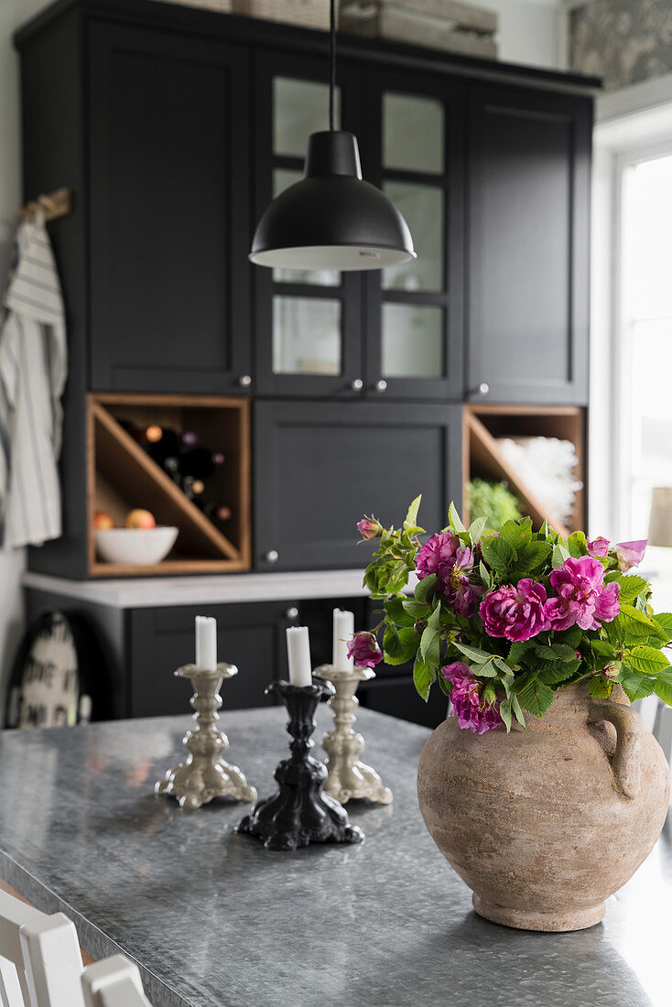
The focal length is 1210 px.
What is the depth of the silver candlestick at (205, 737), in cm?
172.7
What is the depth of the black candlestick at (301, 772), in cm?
156.9
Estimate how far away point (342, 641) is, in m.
1.69
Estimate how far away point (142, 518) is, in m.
3.40
